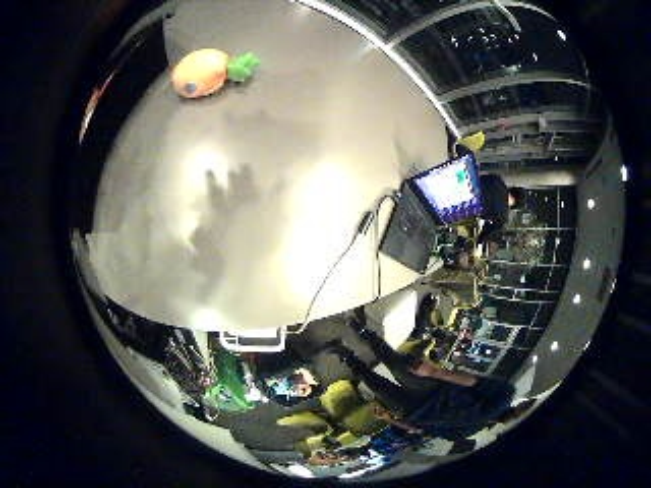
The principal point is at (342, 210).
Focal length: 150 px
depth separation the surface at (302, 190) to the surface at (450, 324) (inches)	61
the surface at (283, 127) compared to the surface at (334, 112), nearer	surface at (283, 127)
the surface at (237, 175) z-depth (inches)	9
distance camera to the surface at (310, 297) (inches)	12
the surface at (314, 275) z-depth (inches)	12
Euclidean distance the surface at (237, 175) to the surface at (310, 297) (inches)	11
